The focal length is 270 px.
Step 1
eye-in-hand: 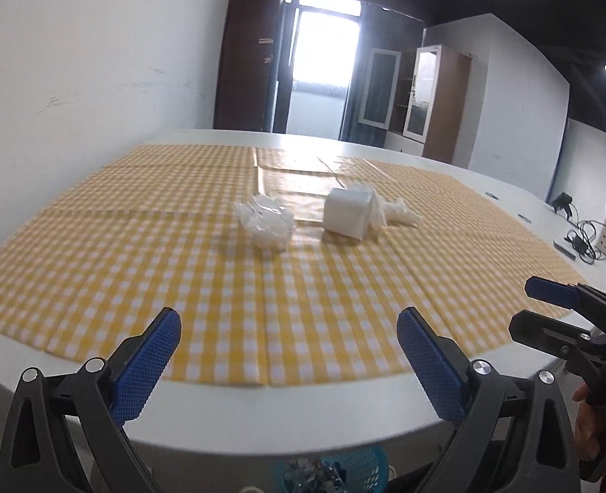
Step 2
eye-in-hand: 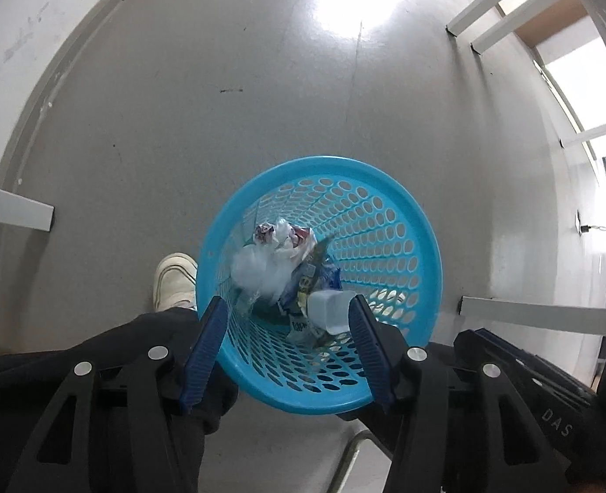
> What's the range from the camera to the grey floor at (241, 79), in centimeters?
48.1 cm.
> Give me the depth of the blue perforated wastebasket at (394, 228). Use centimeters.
31.8 cm.
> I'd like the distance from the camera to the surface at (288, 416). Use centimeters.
47.6 cm.
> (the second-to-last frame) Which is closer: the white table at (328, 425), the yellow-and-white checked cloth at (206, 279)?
The white table.
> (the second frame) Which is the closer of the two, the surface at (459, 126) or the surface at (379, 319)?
The surface at (379, 319).
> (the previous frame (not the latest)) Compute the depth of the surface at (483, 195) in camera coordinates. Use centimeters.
84.6 cm.
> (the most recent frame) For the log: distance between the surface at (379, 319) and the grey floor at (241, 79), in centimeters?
52.8 cm.
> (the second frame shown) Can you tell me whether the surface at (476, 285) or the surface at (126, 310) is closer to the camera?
The surface at (126, 310).
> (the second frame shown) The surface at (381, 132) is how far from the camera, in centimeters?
56.9 cm.
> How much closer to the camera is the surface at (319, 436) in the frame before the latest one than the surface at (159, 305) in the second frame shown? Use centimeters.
24.0 cm.
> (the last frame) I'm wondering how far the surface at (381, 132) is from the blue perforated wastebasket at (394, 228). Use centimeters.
35.5 cm.
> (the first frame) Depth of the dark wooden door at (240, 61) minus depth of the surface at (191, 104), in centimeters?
54.5 cm.
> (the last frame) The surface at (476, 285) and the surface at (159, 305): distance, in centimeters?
76.3 cm.
